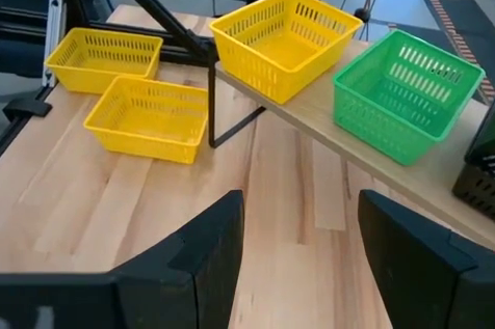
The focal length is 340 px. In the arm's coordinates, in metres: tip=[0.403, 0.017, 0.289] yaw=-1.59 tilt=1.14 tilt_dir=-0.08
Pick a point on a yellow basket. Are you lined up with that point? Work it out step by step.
Yellow basket: pixel (282, 38)
Spot straight below the gripper: below the picture
Gap right in the picture ≈ 0.020 m
Gap up in the picture ≈ 0.355 m
Picture right, in the arm's axes = (cos(yaw), sin(yaw)) = (cos(-1.59), sin(-1.59)) = (-0.019, -1.000)
Picture up, in the arm's axes = (-sin(yaw), cos(yaw)) = (1.000, -0.019)
Move = gap right * picture right + gap up * picture up = 0.020 * (-0.019, -1.000) + 0.355 * (1.000, -0.019) = (0.355, -0.027) m
Target = tip + move = (0.403, 0.017) + (0.355, -0.027) = (0.758, -0.010) m
Distance to move = sqrt(0.355^2 + (-0.027)^2) = 0.356 m
Lined up (within 0.02 m)? 0.356 >= 0.02, so no
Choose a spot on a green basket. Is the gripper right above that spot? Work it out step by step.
Green basket: pixel (407, 84)
Spot straight below the gripper: below the picture
Gap right in the picture ≈ 0.174 m
Gap up in the picture ≈ 0.278 m
Picture right, in the arm's axes = (cos(yaw), sin(yaw)) = (cos(-1.59), sin(-1.59)) = (-0.019, -1.000)
Picture up, in the arm's axes = (-sin(yaw), cos(yaw)) = (1.000, -0.019)
Move = gap right * picture right + gap up * picture up = 0.174 * (-0.019, -1.000) + 0.278 * (1.000, -0.019) = (0.275, -0.179) m
Target = tip + move = (0.403, 0.017) + (0.275, -0.179) = (0.678, -0.162) m
Distance to move = sqrt(0.275^2 + (-0.179)^2) = 0.328 m
Lined up (within 0.02 m)? 0.328 >= 0.02, so no
